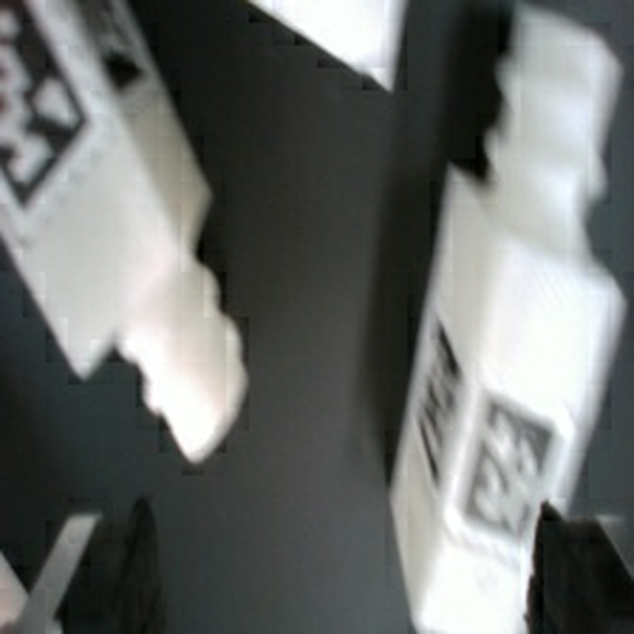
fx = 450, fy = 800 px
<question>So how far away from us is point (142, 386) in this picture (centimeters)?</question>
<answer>around 13.8cm</answer>
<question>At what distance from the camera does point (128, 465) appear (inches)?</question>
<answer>around 5.6in</answer>
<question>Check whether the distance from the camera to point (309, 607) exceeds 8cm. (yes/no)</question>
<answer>yes</answer>
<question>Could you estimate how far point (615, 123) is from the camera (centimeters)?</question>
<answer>around 12.6cm</answer>
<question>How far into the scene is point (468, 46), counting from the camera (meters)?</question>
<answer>around 0.119m</answer>
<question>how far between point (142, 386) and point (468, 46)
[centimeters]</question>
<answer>around 10.9cm</answer>
